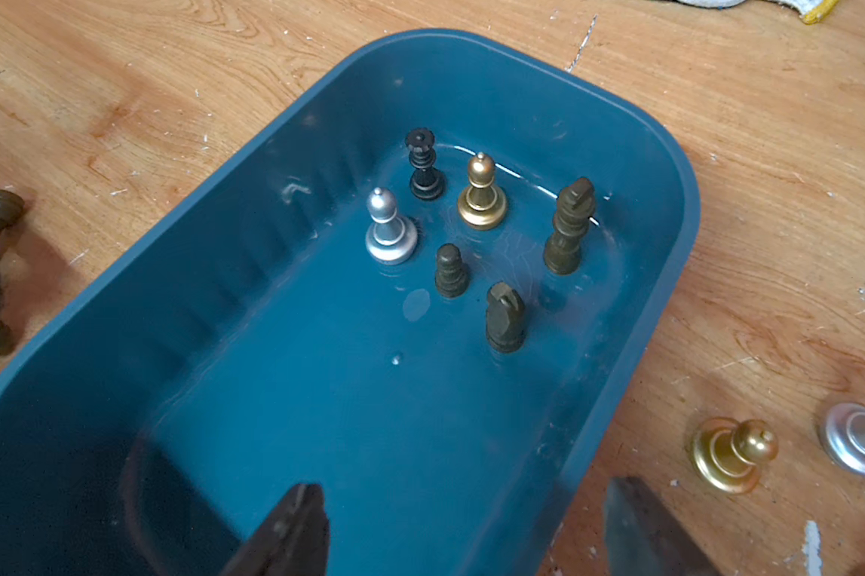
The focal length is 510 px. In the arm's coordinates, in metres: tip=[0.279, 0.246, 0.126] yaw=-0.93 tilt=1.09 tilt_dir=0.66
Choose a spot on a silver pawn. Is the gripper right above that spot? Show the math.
Silver pawn: pixel (392, 237)
Where the gripper would land: (479, 556)
Gap right in the picture ≈ -0.040 m
Gap up in the picture ≈ 0.119 m
Picture right, in the arm's axes = (cos(yaw), sin(yaw)) = (cos(-0.93), sin(-0.93)) = (0.598, -0.802)
Picture up, in the arm's axes = (-sin(yaw), cos(yaw)) = (0.802, 0.598)
Move = gap right × picture right + gap up × picture up = -0.040 × (0.598, -0.802) + 0.119 × (0.802, 0.598) = (0.072, 0.103) m
Target = tip + move = (0.279, 0.246) + (0.072, 0.103) = (0.351, 0.349) m
Distance to move = √(0.072² + 0.103²) = 0.126 m
Lined up (within 0.02 m)? 0.126 ≥ 0.02, so no
